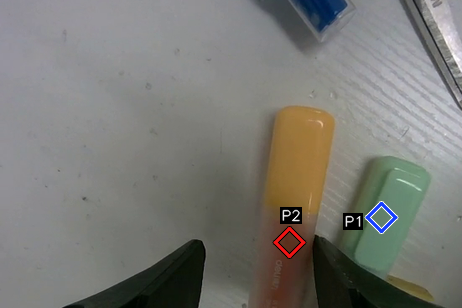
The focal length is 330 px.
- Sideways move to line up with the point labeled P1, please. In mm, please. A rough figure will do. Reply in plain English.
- Best guess: 52 mm to the right.
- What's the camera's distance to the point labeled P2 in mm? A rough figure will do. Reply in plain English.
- It's 139 mm away.
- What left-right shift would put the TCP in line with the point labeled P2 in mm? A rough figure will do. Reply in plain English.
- Around 13 mm to the right.
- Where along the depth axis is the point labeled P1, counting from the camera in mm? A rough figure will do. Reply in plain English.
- Looks like 140 mm.
